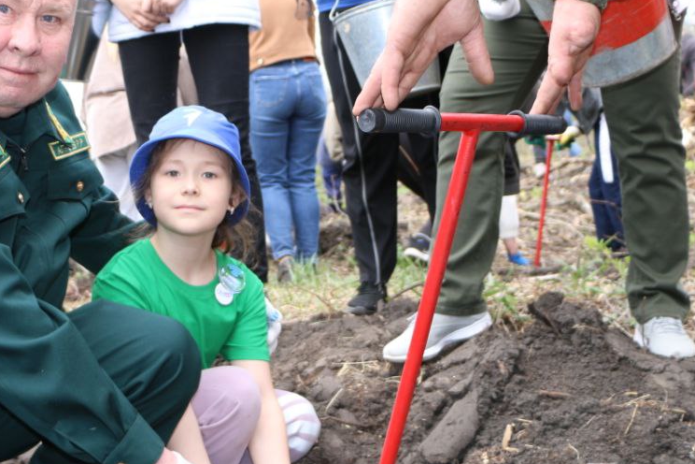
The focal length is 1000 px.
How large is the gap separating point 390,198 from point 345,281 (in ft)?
3.34

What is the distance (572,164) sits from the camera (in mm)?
9944

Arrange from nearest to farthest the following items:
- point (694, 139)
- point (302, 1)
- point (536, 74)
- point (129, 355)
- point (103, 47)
point (129, 355) < point (536, 74) < point (302, 1) < point (103, 47) < point (694, 139)

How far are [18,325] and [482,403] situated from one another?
1.53m

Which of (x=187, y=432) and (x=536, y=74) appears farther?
(x=536, y=74)

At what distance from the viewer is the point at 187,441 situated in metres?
2.41

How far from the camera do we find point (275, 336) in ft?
10.1

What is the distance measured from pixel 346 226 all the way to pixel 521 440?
4791mm

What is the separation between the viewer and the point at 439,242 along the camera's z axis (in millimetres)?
2087

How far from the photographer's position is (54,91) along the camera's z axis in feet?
8.47

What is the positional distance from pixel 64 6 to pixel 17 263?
1.98 ft

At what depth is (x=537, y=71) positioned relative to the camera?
3288 mm

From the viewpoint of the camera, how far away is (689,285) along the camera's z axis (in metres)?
4.51

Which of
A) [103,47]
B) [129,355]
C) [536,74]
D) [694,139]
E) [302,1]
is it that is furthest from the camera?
[694,139]

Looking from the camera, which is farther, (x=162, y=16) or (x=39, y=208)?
(x=162, y=16)

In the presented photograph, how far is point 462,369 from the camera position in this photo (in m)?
3.24

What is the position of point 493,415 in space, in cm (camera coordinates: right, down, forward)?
(43, 55, 302)

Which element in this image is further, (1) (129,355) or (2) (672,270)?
(2) (672,270)

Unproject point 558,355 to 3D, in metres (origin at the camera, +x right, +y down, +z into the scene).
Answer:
(0.68, 0.40, 3.30)

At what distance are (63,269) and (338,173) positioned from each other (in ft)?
16.0

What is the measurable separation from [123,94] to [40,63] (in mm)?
3125

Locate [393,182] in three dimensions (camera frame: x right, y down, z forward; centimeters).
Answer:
(19, -20, 414)

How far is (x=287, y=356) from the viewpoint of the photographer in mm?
3815
